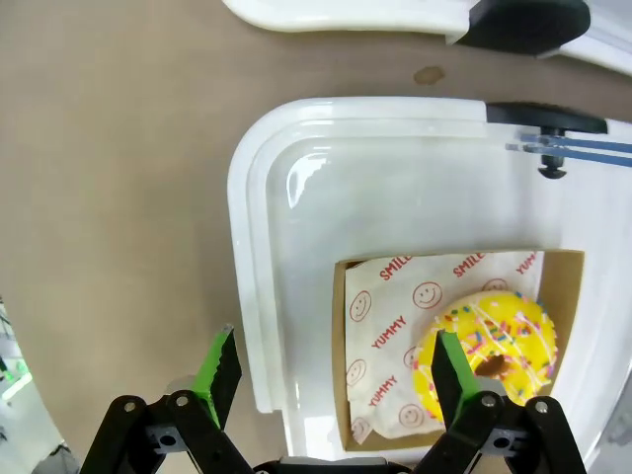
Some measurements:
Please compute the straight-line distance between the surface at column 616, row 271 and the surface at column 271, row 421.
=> About 279 mm.
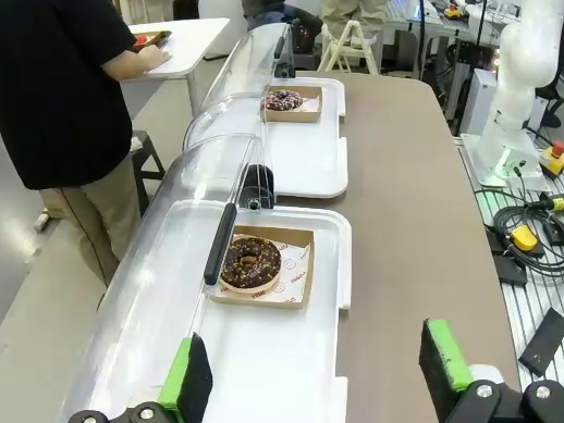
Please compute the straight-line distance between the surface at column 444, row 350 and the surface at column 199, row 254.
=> About 507 mm.
